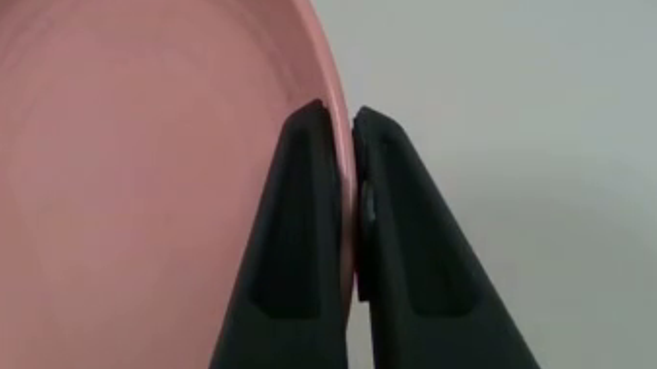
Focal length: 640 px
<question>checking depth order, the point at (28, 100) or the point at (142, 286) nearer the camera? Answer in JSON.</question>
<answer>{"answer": "point at (142, 286)"}</answer>
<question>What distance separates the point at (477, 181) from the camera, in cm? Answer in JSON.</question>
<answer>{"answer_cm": 27}</answer>
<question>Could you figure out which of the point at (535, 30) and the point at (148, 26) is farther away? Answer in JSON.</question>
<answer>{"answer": "point at (535, 30)"}</answer>
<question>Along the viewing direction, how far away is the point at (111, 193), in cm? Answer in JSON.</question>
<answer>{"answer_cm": 16}</answer>
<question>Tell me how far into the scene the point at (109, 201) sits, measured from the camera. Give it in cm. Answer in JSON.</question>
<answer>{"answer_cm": 16}</answer>
